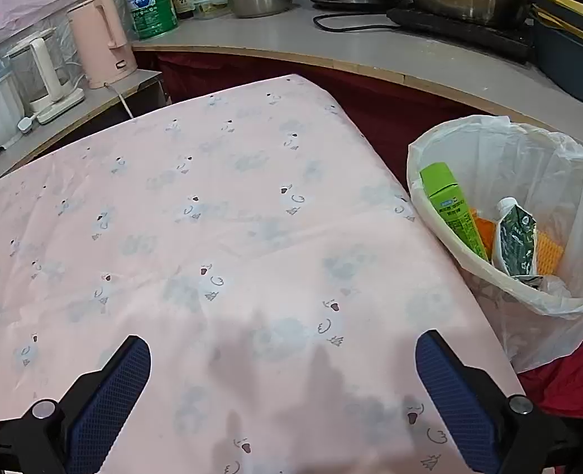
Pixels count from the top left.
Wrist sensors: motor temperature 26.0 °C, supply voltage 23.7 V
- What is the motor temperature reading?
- The motor temperature reading is 26.0 °C.
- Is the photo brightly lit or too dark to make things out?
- The photo is brightly lit and things are easy to make out.
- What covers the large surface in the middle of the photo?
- It is covered with a pale pink cloth that has a small floral pattern.
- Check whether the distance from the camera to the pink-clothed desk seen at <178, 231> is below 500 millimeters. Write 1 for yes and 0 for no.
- 1
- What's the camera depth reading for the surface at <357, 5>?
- 674 millimeters
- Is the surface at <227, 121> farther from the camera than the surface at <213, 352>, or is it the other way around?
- The surface at <227, 121>
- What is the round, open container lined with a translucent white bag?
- A trash bin
